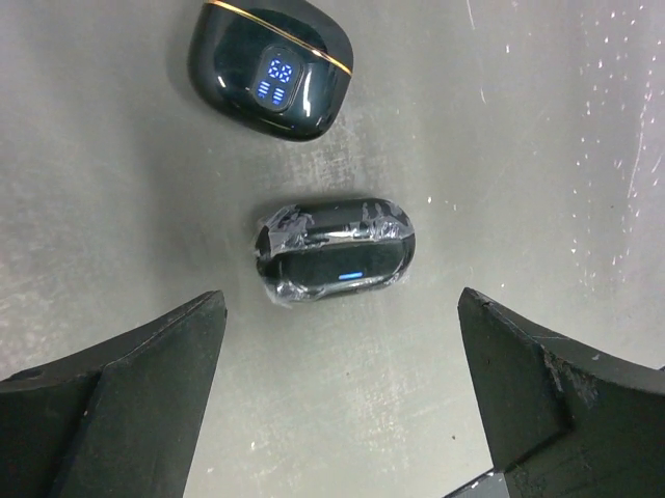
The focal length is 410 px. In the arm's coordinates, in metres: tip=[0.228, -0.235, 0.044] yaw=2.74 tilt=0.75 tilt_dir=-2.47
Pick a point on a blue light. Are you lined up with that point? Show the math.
Blue light: at (356, 275)
Spot straight below the gripper: (331, 294)
Error right in the image ≈ 0.010 m
Error up in the image ≈ 0.007 m
Image right, in the arm's axes = (cos(yaw), sin(yaw)) = (cos(2.74), sin(2.74)) = (-0.920, 0.391)
Image up, in the arm's axes = (-sin(yaw), cos(yaw)) = (-0.391, -0.920)
Move = error right × image right + error up × image up = 0.010 × (-0.920, 0.391) + 0.007 × (-0.391, -0.920) = (-0.012, -0.003) m
Target = tip + move = (0.228, -0.235) + (-0.012, -0.003) = (0.216, -0.238) m
Length of the move = √((-0.012)² + (-0.003)²) = 0.012 m
Lined up (within 0.02 m)? 0.012 < 0.02, so yes
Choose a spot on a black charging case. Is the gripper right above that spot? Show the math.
Black charging case: at (271, 61)
Spot straight below the gripper: (331, 294)
Error right in the image ≈ -0.020 m
Error up in the image ≈ 0.081 m
Image right, in the arm's axes = (cos(yaw), sin(yaw)) = (cos(2.74), sin(2.74)) = (-0.920, 0.391)
Image up, in the arm's axes = (-sin(yaw), cos(yaw)) = (-0.391, -0.920)
Move = error right × image right + error up × image up = -0.020 × (-0.920, 0.391) + 0.081 × (-0.391, -0.920) = (-0.013, -0.082) m
Target = tip + move = (0.228, -0.235) + (-0.013, -0.082) = (0.215, -0.317) m
Length of the move = √((-0.013)² + (-0.082)²) = 0.083 m
Lined up (within 0.02 m)? 0.083 ≥ 0.02, so no
